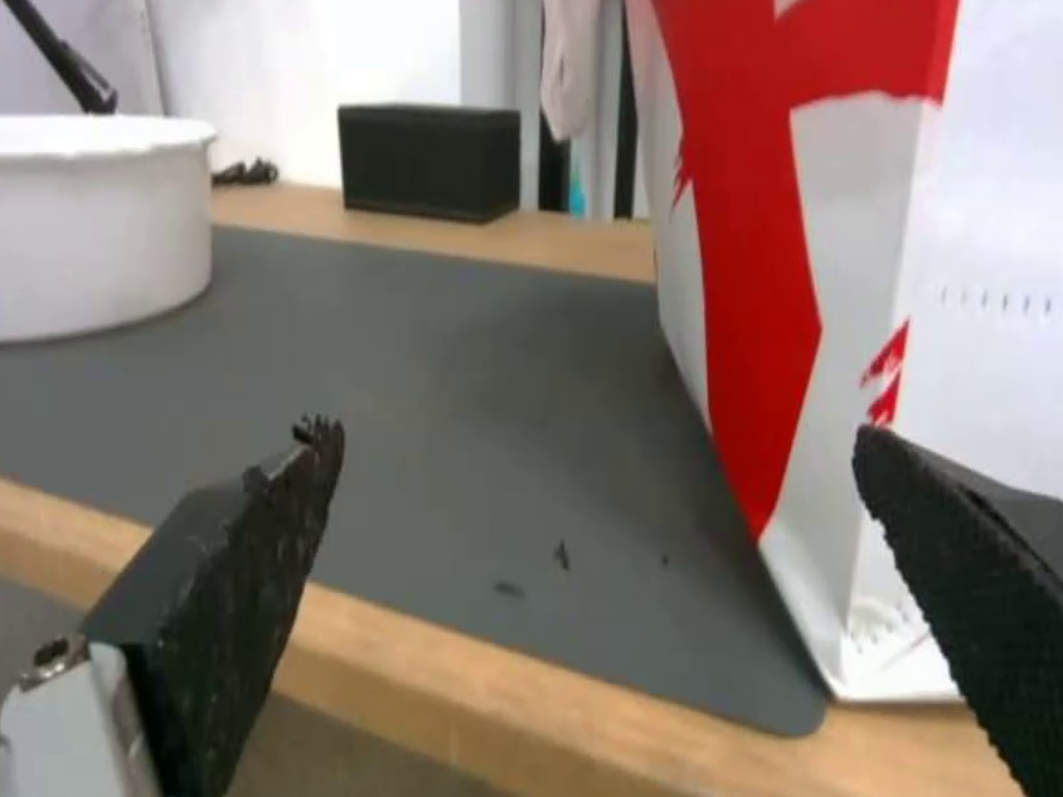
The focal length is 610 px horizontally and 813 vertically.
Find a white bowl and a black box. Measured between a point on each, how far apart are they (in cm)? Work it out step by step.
White bowl: at (76, 213), depth: about 37.0 cm
Black box: at (416, 160), depth: about 73.9 cm
Gap across the image: about 20.0 cm
Depth gap = 73.9 - 37.0 = 36.9 cm
Straight-line distance = sqrt(gap across the image^2 + depth gap^2) = sqrt(20.0^2 + 36.9^2) = 42.0 cm
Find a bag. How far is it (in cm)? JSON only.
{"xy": [898, 179], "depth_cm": 14.8}
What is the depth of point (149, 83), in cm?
94.4
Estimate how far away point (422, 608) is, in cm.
23.7
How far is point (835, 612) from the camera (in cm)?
19.2
